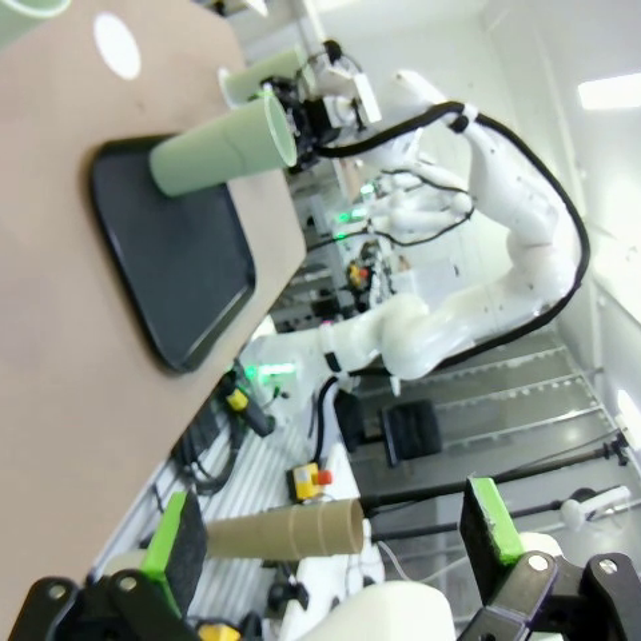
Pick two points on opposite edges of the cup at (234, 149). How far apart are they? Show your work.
Actual size ≈ 17.3 cm
Endpoints: (159, 186), (288, 124)
Apparent size = sqrt((288 - 159)^2 + (186 - 124)^2) = 143 px
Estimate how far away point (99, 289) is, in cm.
42.2
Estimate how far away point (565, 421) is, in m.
3.864
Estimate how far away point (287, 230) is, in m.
1.043
